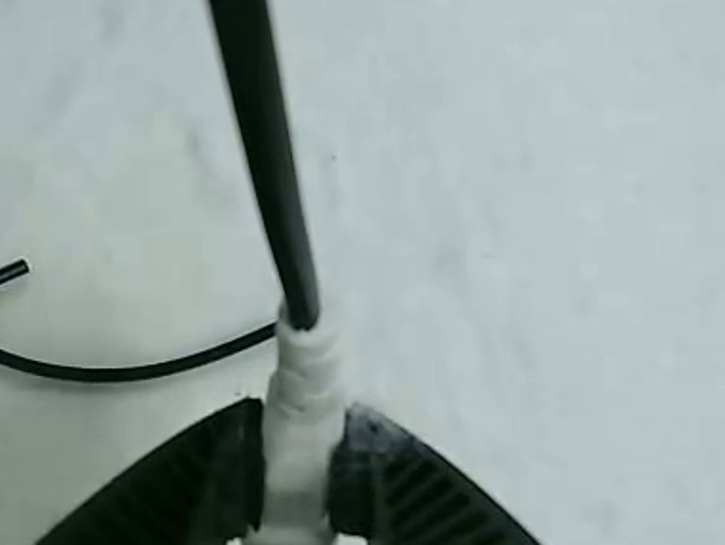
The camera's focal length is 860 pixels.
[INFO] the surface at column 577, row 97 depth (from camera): 0.229 m
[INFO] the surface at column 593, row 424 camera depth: 0.206 m
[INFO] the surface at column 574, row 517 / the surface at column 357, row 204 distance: 0.091 m
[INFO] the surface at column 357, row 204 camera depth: 0.219 m
